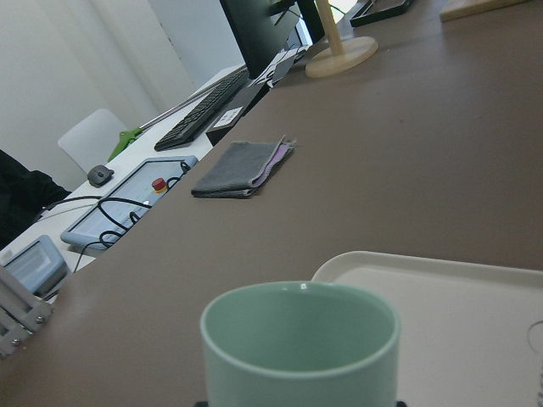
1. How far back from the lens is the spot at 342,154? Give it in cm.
52.6cm
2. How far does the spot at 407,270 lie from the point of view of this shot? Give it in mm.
328mm
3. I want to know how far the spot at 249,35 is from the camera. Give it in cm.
86.8cm
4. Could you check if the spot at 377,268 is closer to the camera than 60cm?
yes
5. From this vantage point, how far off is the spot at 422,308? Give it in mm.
291mm
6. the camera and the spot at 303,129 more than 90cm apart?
no
